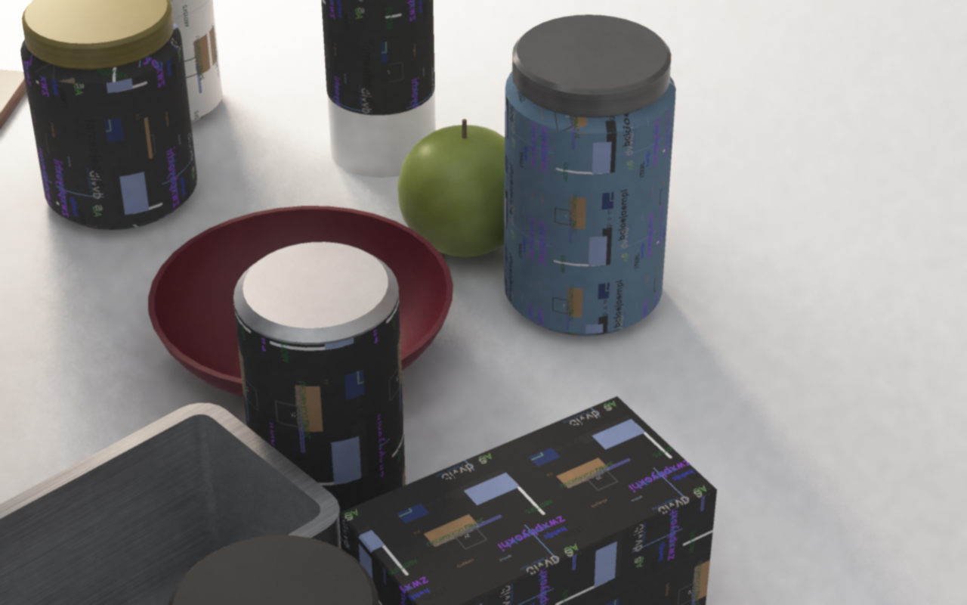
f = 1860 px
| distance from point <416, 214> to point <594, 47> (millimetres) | 137 |
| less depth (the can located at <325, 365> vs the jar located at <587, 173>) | can |
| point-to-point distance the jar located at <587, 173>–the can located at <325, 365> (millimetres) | 185 |
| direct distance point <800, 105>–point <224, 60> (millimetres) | 347 |
